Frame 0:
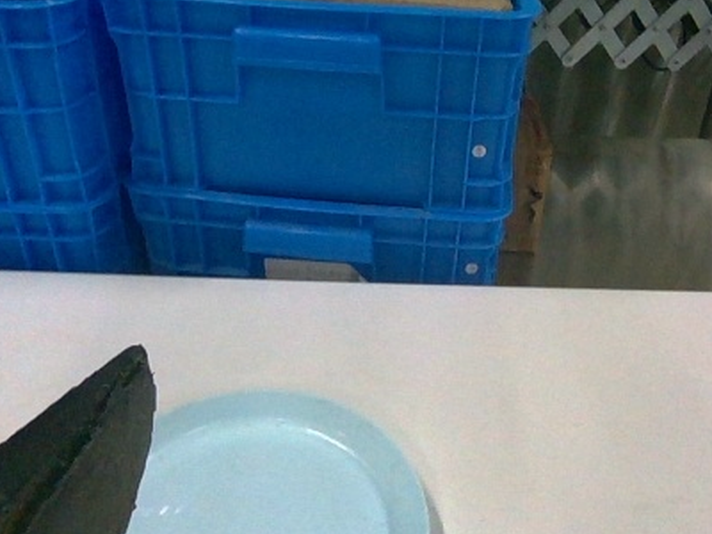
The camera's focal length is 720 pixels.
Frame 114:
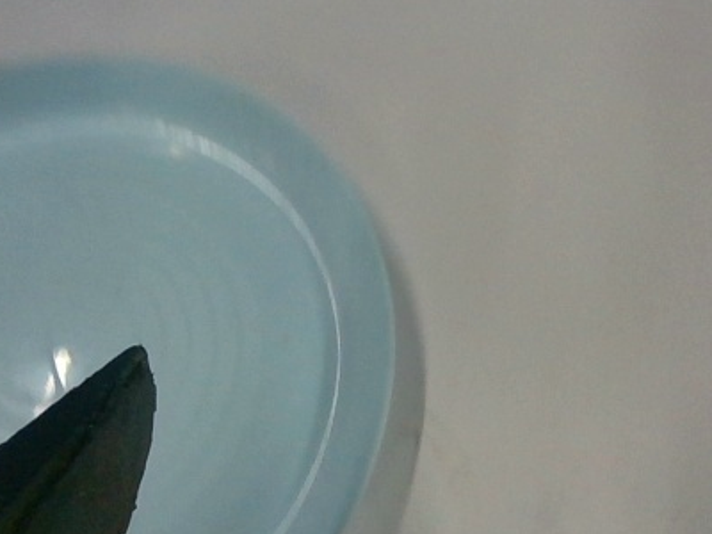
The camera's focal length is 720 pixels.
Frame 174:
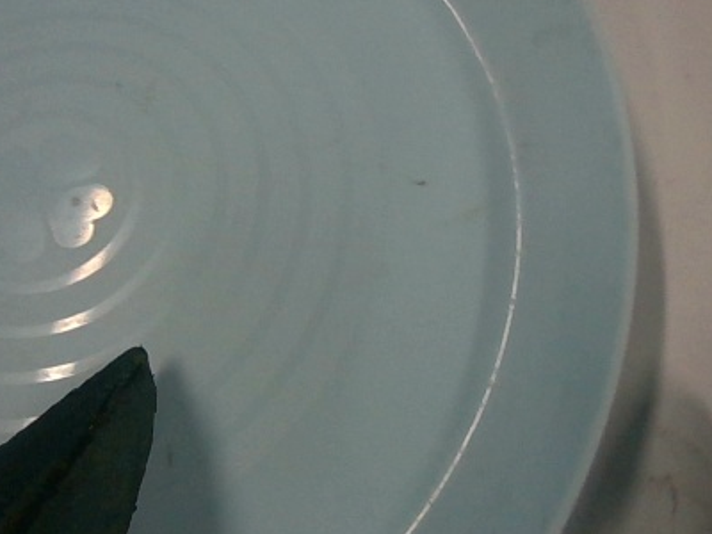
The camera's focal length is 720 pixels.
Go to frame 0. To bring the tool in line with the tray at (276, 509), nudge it left.
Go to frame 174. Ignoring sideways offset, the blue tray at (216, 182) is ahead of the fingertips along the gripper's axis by one inch.
